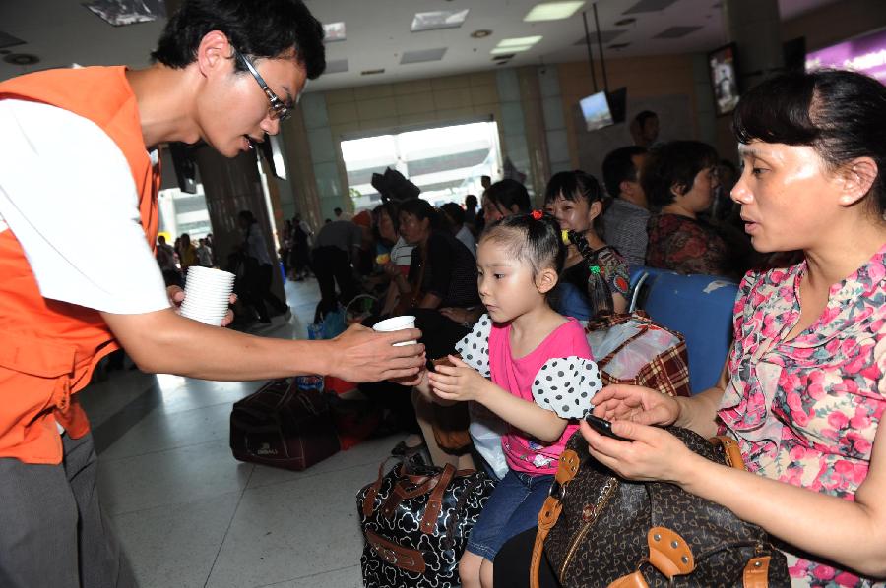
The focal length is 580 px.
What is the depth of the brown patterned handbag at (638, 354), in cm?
182.5
